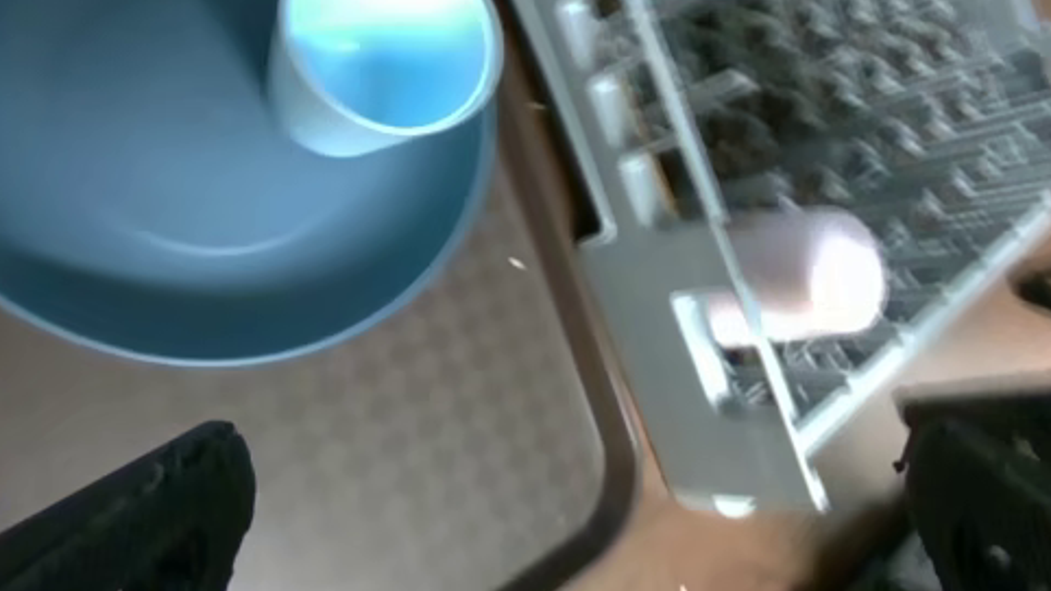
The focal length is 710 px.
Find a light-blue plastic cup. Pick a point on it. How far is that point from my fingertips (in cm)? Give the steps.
Where the fingertips would meet: pixel (567, 456), depth ≈ 9.5 cm
Light-blue plastic cup: pixel (387, 38), depth ≈ 29.7 cm
Forward = object depth - fingertip depth = 29.7 - 9.5 = 20.2 cm
Right of the fingertips ≈ -7.8 cm
Down from the fingertips ≈ -10.4 cm
Distance = √(forward² + right² + down²) = √(20.2² + (-7.8)² + (-10.4)²) = 24.0 cm
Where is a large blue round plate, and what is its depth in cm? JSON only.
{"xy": [97, 173], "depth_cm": 26.4}
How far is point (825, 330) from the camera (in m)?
0.331
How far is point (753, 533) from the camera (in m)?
0.425
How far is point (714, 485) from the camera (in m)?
0.362
